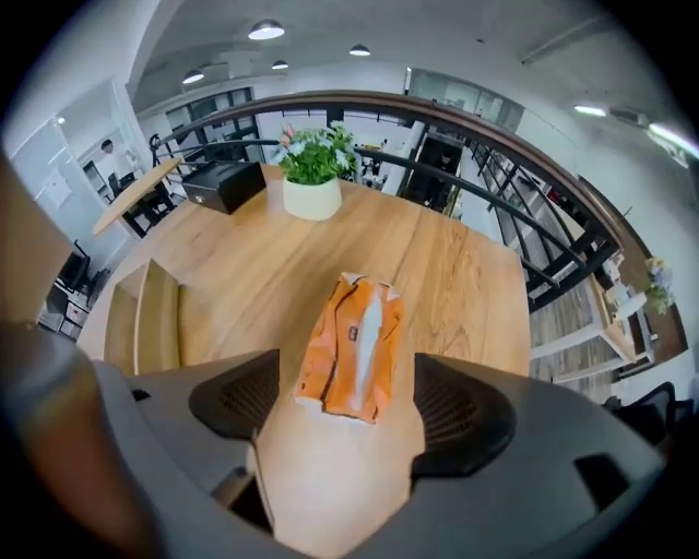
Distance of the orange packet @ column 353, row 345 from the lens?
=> 5.6 inches
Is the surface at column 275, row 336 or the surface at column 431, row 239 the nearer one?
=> the surface at column 275, row 336
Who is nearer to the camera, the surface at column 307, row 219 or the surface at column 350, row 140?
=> the surface at column 350, row 140
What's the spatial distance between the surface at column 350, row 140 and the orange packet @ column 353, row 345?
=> 13.1 inches
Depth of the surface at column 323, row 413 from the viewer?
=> 4.7 inches
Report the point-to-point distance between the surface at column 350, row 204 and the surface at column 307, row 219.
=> 4.4 inches
